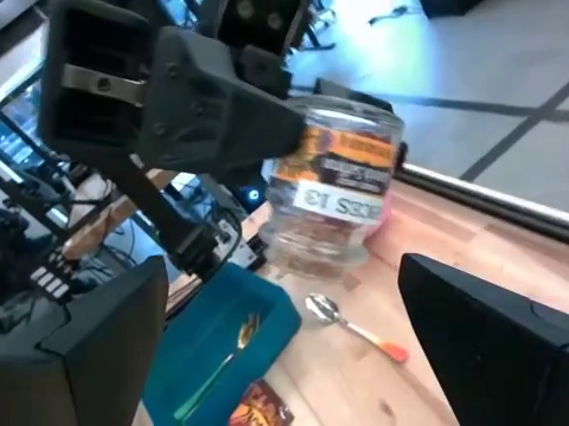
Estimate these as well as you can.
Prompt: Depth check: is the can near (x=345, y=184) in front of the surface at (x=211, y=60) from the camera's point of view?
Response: Yes.

